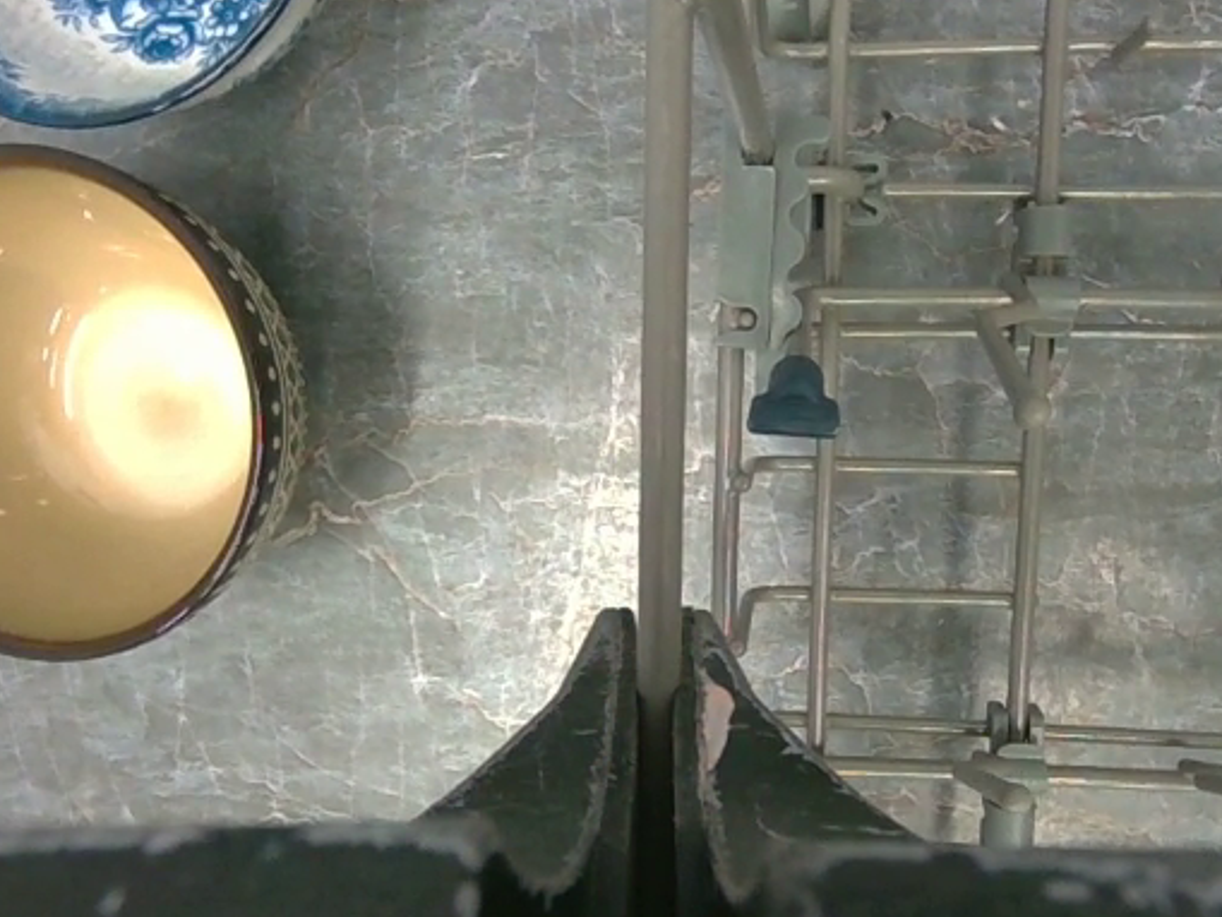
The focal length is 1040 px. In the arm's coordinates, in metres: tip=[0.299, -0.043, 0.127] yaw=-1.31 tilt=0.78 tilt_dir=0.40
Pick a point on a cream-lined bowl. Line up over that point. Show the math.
Cream-lined bowl: pixel (51, 375)
Going straight down, the gripper lands at: (725, 528)
Gap right in the picture ≈ -0.171 m
Gap up in the picture ≈ 0.041 m
Picture right, in the arm's axes = (cos(yaw), sin(yaw)) = (cos(-1.31), sin(-1.31)) = (0.258, -0.966)
Picture up, in the arm's axes = (-sin(yaw), cos(yaw)) = (0.966, 0.258)
Move = gap right × picture right + gap up × picture up = -0.171 × (0.258, -0.966) + 0.041 × (0.966, 0.258) = (-0.005, 0.176) m
New position = tip + move = (0.299, -0.043) + (-0.005, 0.176) = (0.294, 0.133) m
Distance to move = √((-0.005)² + 0.176²) = 0.176 m
Lined up before moving (within 0.02 m)? 0.176 ≥ 0.02, so no
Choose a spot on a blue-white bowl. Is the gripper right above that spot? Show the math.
Blue-white bowl: pixel (80, 22)
Going straight down, the gripper lands at: (725, 528)
Gap right in the picture ≈ -0.156 m
Gap up in the picture ≈ 0.125 m
Picture right, in the arm's axes = (cos(yaw), sin(yaw)) = (cos(-1.31), sin(-1.31)) = (0.258, -0.966)
Picture up, in the arm's axes = (-sin(yaw), cos(yaw)) = (0.966, 0.258)
Move = gap right × picture right + gap up × picture up = -0.156 × (0.258, -0.966) + 0.125 × (0.966, 0.258) = (0.081, 0.183) m
New position = tip + move = (0.299, -0.043) + (0.081, 0.183) = (0.380, 0.140) m
Distance to move = √(0.081² + 0.183²) = 0.200 m
Lined up (within 0.02 m)? 0.200 ≥ 0.02, so no
